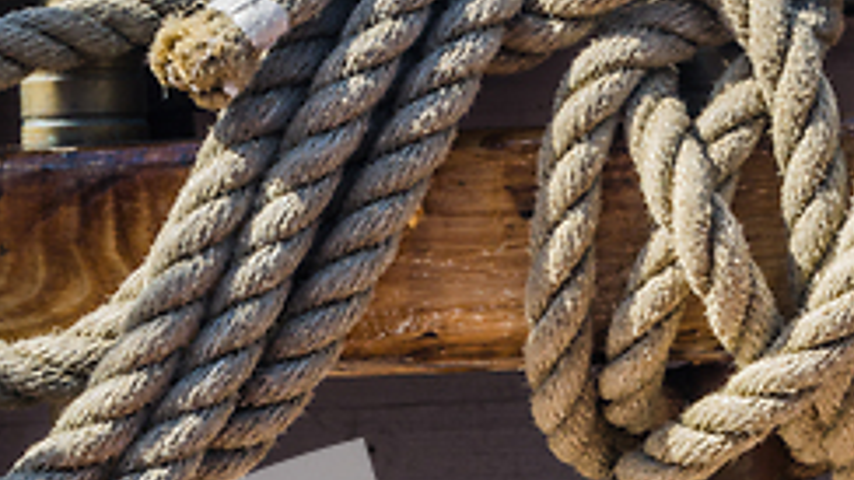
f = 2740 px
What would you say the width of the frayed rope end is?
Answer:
around 0.034 m
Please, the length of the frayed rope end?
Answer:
around 0.051 m
